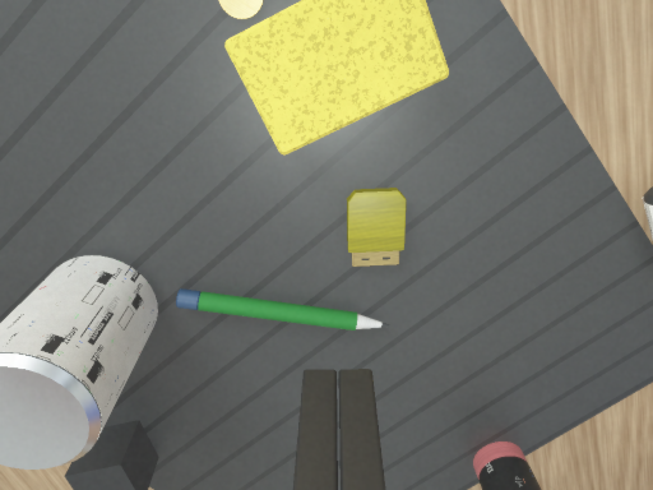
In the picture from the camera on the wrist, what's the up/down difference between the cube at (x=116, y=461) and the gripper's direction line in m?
0.168 down
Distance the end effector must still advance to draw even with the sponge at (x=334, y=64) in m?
0.123
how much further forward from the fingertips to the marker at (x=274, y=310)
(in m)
0.140
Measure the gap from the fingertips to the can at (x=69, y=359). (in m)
0.140
